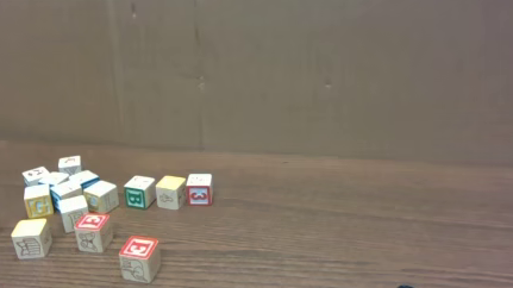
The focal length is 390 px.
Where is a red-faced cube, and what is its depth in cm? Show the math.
Pixel: (200, 180)
Edges: (199, 174), (199, 205)
Size in the image = 205 − 174 = 31 px
Real size ≈ 3.9 cm
Distance from the camera = focal length × real size ÷ size in the image = 390 × 3.9 ÷ 31 = 49.1 cm
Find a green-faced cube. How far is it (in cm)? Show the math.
Pixel: (139, 187)
Edges: (140, 176), (140, 207)
Size in the image = 207 − 176 = 31 px
Real size ≈ 4.0 cm
Distance from the camera = focal length × real size ÷ size in the image = 390 × 4.0 ÷ 31 = 50.3 cm
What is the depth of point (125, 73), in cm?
63.2
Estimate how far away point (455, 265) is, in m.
0.37
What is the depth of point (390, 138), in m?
0.57
